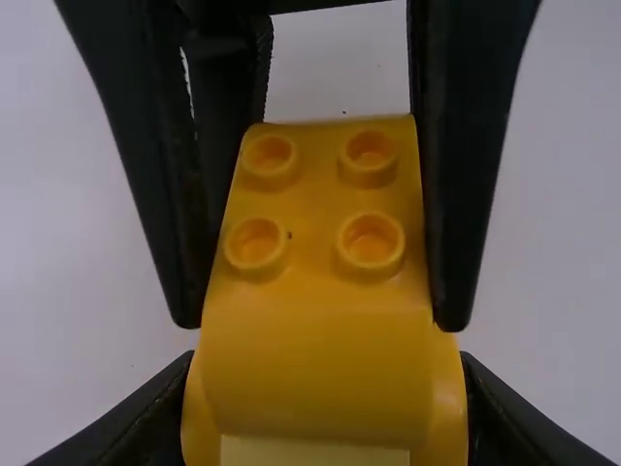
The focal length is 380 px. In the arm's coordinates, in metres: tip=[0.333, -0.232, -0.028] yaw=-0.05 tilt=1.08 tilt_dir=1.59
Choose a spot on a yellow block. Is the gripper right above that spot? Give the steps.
Yellow block: pixel (322, 347)
Spot straight below the gripper: (320, 374)
Offset right in the image: about 0.005 m
Offset up in the image: about -0.008 m (as if seen from straight overhead; perspective puts the point's pixel above the landing spot)
Image right, in the arm's axes = (cos(yaw), sin(yaw)) = (cos(-0.05), sin(-0.05)) = (0.999, -0.050)
Image up, in the arm's axes = (-sin(yaw), cos(yaw)) = (0.050, 0.999)
Move = offset right * image right + offset up * image up = 0.005 * (0.999, -0.050) + (-0.008) * (0.050, 0.999) = (0.005, -0.008) m
Goal = tip + move = (0.333, -0.232) + (0.005, -0.008) = (0.338, -0.240) m
Distance to move = sqrt(0.005^2 + (-0.008)^2) = 0.009 m
Lined up (within 0.02 m)? 0.009 < 0.02, so yes
